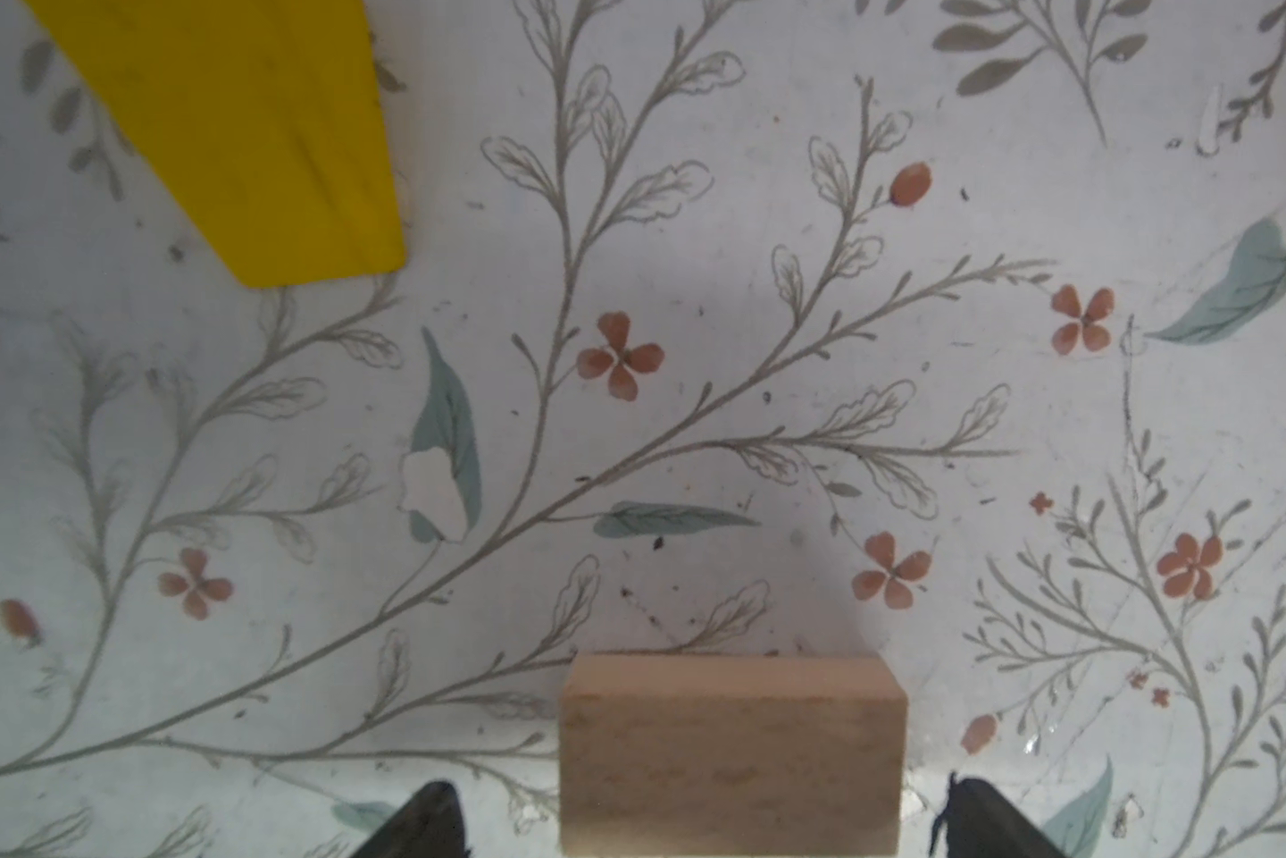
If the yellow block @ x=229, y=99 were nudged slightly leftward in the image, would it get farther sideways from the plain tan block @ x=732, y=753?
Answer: yes
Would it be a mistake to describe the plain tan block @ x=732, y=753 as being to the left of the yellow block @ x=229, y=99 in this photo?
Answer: yes
